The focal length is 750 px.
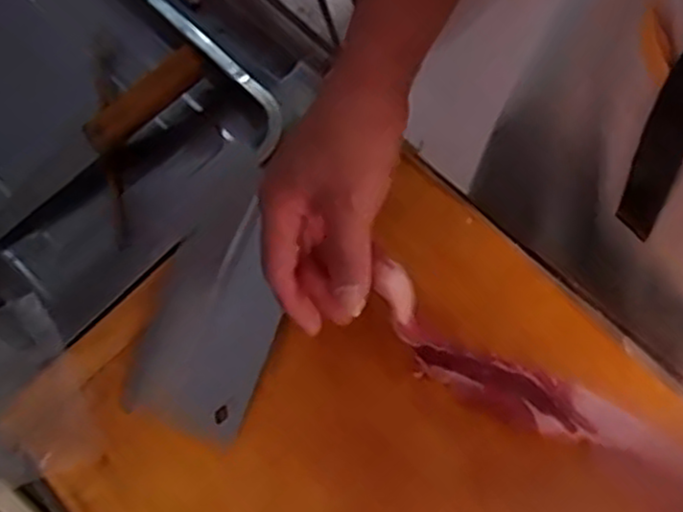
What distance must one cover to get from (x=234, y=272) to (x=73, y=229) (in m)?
0.18

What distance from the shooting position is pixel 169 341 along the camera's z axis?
57.3cm

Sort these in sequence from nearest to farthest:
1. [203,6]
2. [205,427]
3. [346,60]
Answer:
1. [346,60]
2. [205,427]
3. [203,6]

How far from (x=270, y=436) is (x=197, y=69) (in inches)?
11.94

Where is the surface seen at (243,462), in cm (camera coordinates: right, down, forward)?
(-6.6, 14.4, 52.8)

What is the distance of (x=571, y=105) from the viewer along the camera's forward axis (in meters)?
0.61

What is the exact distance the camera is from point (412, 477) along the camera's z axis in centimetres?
49.7

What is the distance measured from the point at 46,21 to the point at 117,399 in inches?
15.32

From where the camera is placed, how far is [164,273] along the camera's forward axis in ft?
1.95

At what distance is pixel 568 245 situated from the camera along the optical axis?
74.9 centimetres

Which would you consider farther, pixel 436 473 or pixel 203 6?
pixel 203 6

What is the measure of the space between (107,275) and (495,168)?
0.40 meters

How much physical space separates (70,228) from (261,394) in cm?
24.4

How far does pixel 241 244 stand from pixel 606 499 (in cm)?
32.1

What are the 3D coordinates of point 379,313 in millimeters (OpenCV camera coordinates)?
(29, 41, 541)

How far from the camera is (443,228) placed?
55.4cm

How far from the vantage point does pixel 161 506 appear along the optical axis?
0.53 meters

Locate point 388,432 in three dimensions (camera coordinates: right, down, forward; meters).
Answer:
(0.033, 0.122, 0.513)

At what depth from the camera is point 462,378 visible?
0.51 m

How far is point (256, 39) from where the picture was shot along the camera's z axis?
71.5 centimetres

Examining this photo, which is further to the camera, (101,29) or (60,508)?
(101,29)

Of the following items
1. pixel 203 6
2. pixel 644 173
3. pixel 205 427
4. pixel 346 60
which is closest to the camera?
pixel 346 60

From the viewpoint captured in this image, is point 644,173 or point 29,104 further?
point 29,104
